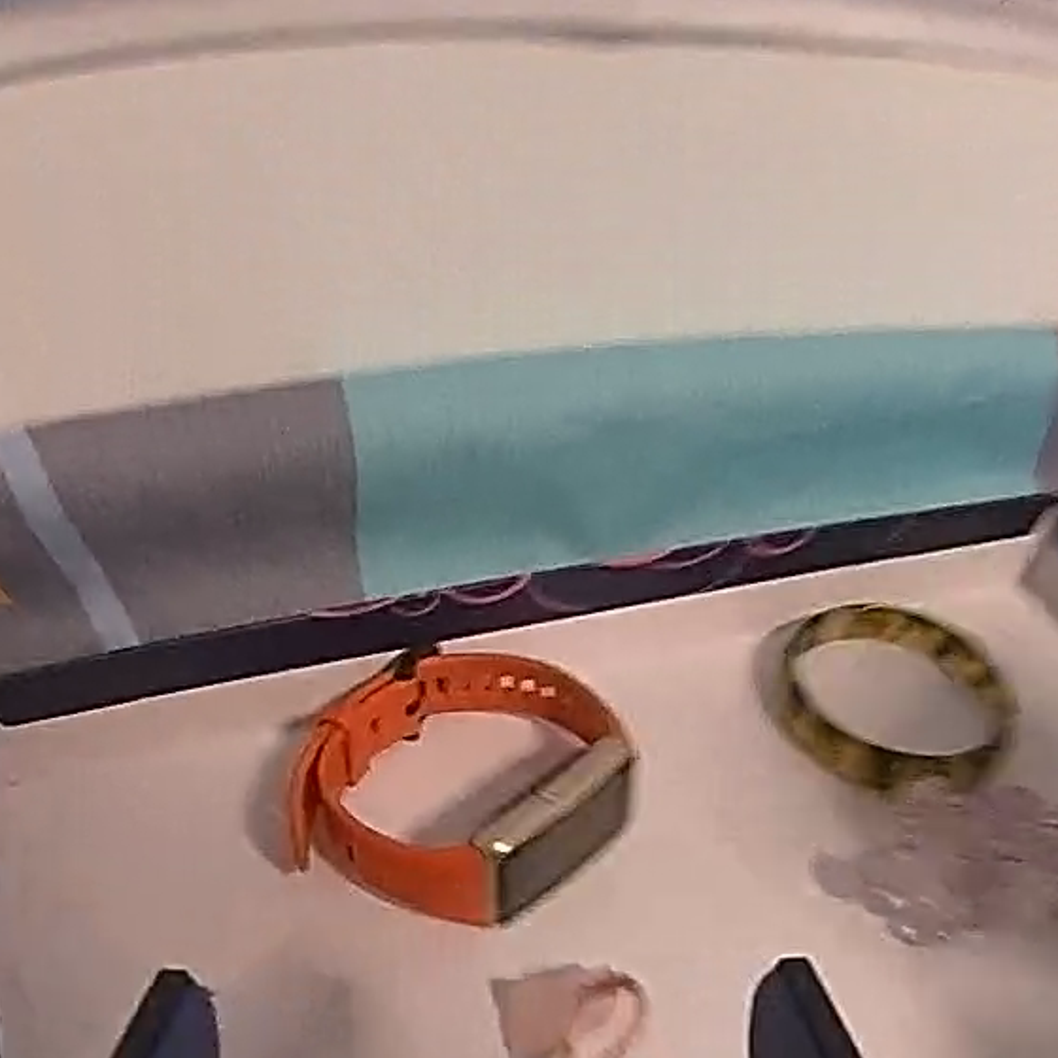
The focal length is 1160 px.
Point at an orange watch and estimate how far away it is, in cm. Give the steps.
Pixel: (569, 809)
Endpoints: (308, 729), (618, 832)
Size in pixels = sqrt((618 - 308)^2 + (832 - 729)^2) = 327 px
Actual size ≈ 6.7 cm
Distance from the camera = focal length * actual size / size in pixels = 1160 * 6.7 / 327 = 23.8 cm
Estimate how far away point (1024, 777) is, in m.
0.26
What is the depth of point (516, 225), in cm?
29.7
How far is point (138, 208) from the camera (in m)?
0.26
